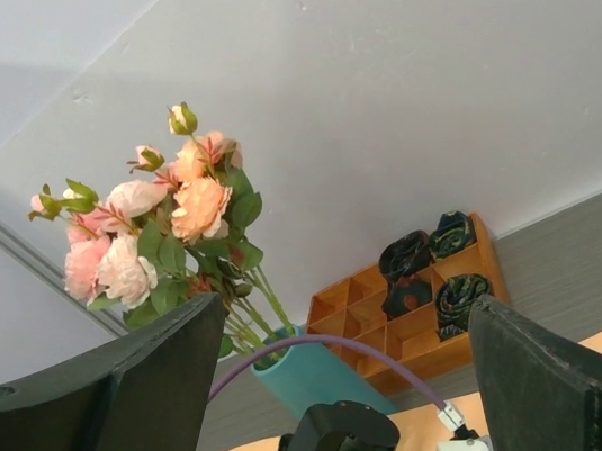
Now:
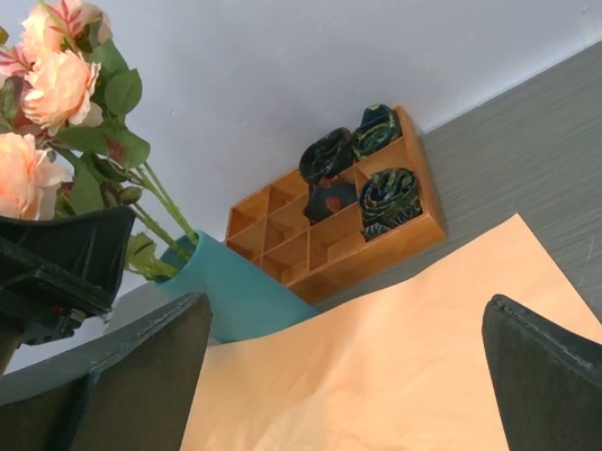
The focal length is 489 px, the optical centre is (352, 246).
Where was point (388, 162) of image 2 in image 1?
[463, 266]
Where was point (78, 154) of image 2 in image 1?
[204, 255]
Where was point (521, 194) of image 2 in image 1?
[592, 306]
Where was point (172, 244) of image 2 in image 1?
[271, 335]
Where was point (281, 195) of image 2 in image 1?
[360, 287]
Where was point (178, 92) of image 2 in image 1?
[278, 194]
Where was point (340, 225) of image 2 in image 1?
[415, 322]
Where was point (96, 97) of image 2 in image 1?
[225, 215]
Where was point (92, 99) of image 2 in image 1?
[222, 217]
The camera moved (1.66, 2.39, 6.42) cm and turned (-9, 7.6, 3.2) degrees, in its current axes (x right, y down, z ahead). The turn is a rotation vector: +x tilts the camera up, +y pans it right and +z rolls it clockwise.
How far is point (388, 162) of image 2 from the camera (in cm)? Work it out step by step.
Match in image 1: (463, 266)
Lens distortion: small
Corrected for the turn = (463, 266) rotated by (9, -7.6, -3.2) degrees = (396, 185)
Parallax in y = 185 - 162 = 23 px
Pixels from centre = 185 - 246 = -61 px
Depth = (focal length * move down - pixels from centre * move ahead) / parallax = (489 * 2.39 - (-61) * 6.42) / 23 = (1168.71 - (-391.62)) / 23 = 1560.33 / 23 = 67.8 cm
